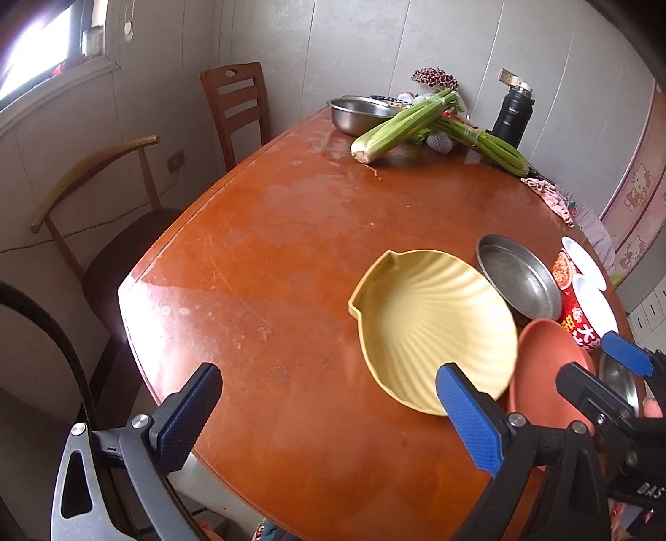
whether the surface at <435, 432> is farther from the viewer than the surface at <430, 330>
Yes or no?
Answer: no
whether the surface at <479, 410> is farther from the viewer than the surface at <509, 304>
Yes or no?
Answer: no
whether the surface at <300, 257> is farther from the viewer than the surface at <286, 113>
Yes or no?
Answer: no
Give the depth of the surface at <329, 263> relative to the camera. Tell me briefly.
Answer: Looks like 24.3 cm.
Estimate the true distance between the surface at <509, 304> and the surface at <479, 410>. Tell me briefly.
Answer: It comes to 18.7 cm.
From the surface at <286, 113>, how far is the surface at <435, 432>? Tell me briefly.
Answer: Approximately 136.9 cm.
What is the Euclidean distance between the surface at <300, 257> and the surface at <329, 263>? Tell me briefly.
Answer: 2.8 cm or so.
